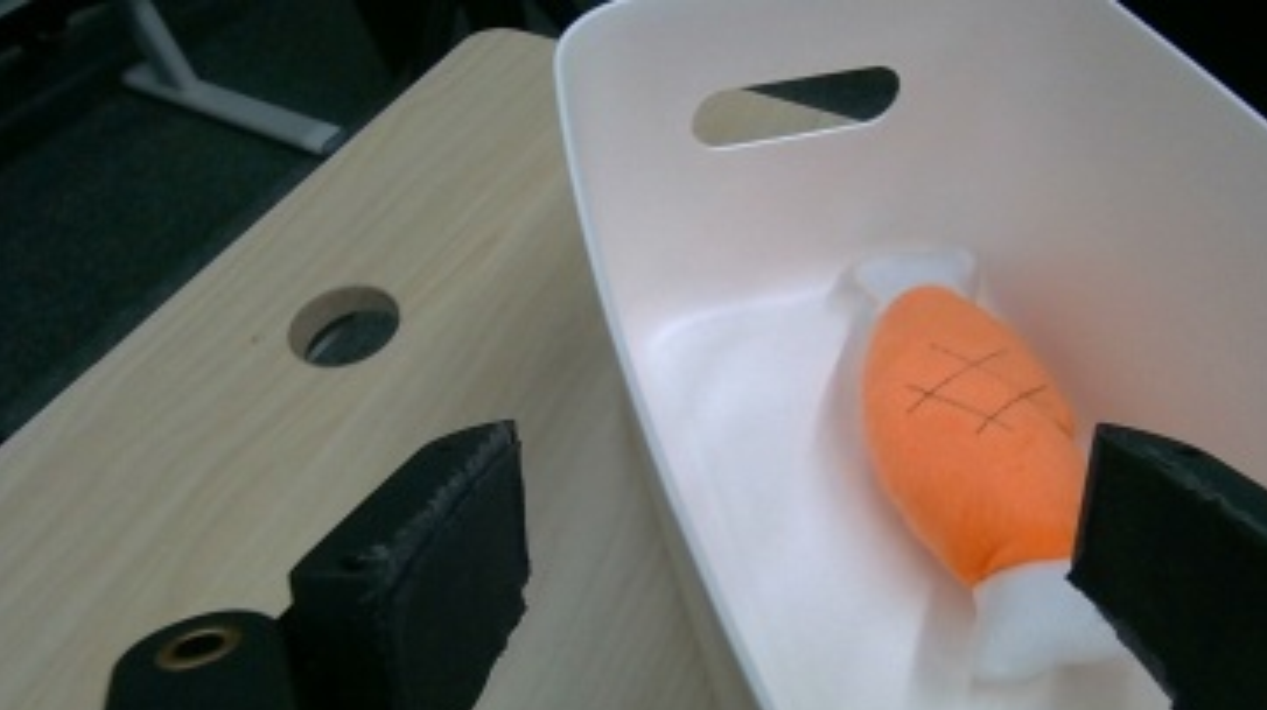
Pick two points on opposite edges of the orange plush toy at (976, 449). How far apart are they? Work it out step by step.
Real span ≈ 15.3 cm
Endpoints: (921, 285), (1049, 666)
Apparent span = √((1049 − 921)² + (666 − 285)²) = 402 px
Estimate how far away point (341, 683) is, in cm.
6.6
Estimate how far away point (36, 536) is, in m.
0.285
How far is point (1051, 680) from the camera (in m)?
0.264
